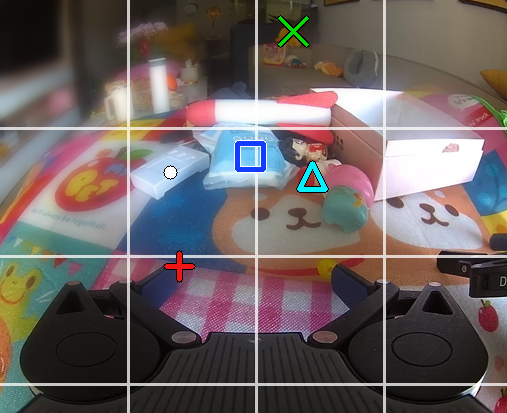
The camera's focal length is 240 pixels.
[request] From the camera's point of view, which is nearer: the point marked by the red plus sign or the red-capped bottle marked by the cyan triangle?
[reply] the point marked by the red plus sign
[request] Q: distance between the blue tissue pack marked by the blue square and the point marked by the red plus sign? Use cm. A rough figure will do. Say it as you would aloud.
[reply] eleven centimetres
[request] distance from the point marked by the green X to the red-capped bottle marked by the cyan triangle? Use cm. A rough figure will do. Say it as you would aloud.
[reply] two hundred fifty-eight centimetres
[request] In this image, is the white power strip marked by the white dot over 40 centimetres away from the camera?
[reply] no
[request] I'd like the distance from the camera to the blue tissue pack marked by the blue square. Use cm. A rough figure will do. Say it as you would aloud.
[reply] twenty centimetres
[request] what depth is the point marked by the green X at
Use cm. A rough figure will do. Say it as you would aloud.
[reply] two hundred one centimetres
